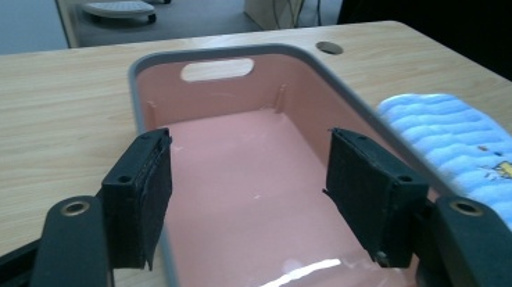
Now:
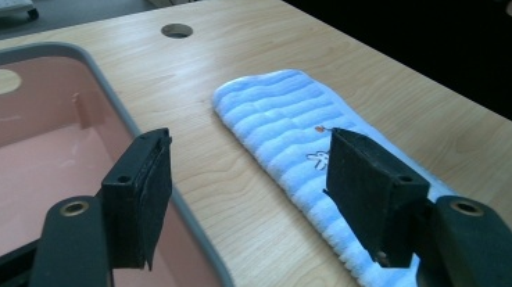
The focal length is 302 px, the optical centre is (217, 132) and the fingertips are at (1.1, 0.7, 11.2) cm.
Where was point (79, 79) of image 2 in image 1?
[294, 74]
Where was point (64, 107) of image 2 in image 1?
[269, 94]
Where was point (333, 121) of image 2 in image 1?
[494, 144]
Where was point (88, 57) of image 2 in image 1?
[315, 58]
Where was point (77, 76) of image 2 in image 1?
[293, 72]
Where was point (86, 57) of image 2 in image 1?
[314, 58]
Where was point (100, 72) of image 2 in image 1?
[331, 71]
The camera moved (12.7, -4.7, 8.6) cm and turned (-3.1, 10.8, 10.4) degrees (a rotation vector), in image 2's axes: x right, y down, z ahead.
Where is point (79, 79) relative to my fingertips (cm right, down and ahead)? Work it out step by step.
Same point in image 1: (294, 74)
Lens distortion: small
Corrected for the turn = (294, 74) rotated by (3.1, -10.8, -10.4) degrees = (223, 51)
Shift in x = 223 - 79 = 144 px
Pixels from centre = 223 - 217 = 6 px
Depth = (focal length · move right - pixels from centre · move ahead) / shift = (302 · 12.7 - 6 · 8.6) / 144 = (3835.4 - 51.6) / 144 = 3783.8 / 144 = 26.3 cm
Right of the camera = (x - centre x) · depth / focal length = (79 - 217) · 26.3 / 302 = -12.0 cm
Down from the camera = (y - centre y) · depth / focal length = (79 - 132) · 26.3 / 302 = -4.6 cm
Offset = (right, down, depth) - fingertips = (-12.0, -4.6, 26.3) - (1.1, 0.7, 11.2) = (-13.1, -5.3, 15.1) cm
Between the fingers? no
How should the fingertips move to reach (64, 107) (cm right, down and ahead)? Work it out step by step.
Same point in image 1: (269, 94)
Lens distortion: small
Corrected for the turn = (269, 94) rotated by (3.1, -10.8, -10.4) degrees = (203, 74)
Shift in x = 203 - 64 = 139 px
Pixels from centre = 203 - 217 = -14 px
Depth = (focal length · move right - pixels from centre · move ahead) / shift = (302 · 12.7 - (-14) · 8.6) / 139 = (3835.4 - (-120.4)) / 139 = 3955.8 / 139 = 28.5 cm
Right of the camera ≈ -14.6 cm
Down from the camera ≈ -2.4 cm
Offset = (right, down, depth) - fingertips = (-14.6, -2.4, 28.5) - (1.1, 0.7, 11.2) = (-15.7, -3.1, 17.3) cm
Between the fingers? no
